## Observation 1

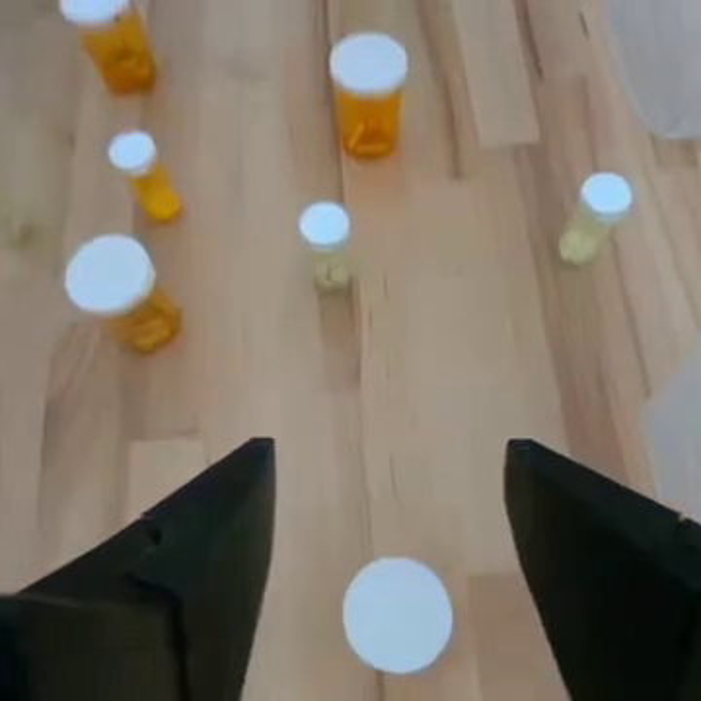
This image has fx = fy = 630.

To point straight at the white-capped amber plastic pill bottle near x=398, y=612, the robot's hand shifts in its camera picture down.
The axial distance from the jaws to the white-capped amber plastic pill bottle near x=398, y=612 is 11.0 centimetres.
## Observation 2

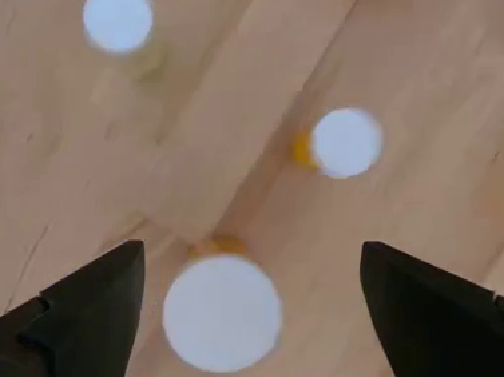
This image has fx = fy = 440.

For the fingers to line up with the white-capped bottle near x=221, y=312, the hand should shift 1.0 centimetres left.
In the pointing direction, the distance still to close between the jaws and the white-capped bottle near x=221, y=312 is 3.7 centimetres.
